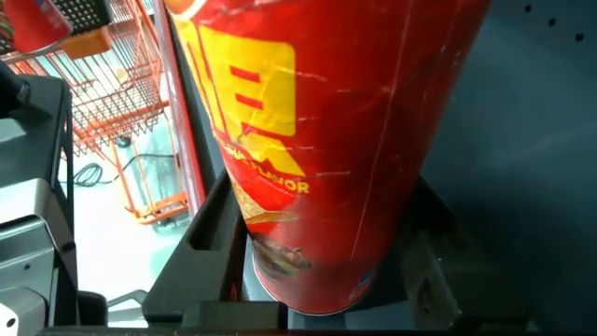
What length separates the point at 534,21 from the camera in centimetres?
26.6

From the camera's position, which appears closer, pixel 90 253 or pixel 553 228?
pixel 553 228

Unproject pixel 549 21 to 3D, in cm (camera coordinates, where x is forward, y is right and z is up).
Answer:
(25.3, 21.0, 12.1)

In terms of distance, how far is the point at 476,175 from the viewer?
0.212 meters

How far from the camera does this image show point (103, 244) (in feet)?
3.917

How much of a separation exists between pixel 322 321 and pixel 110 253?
1272 millimetres

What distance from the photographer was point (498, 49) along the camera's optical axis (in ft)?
0.898

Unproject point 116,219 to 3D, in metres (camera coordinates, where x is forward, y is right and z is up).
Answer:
(1.243, -0.737, -0.215)

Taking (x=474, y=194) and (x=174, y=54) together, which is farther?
(x=174, y=54)

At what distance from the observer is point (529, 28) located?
0.879 feet

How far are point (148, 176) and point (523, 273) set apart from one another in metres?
1.410

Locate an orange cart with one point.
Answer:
(121, 103)

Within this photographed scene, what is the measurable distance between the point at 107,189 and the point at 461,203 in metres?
1.465

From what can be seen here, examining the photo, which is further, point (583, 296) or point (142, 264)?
point (142, 264)

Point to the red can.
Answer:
[326,140]

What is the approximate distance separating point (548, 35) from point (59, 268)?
50.7 cm

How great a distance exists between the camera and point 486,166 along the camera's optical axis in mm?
216

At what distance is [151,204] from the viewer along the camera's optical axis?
1196mm

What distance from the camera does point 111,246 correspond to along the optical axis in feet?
3.872
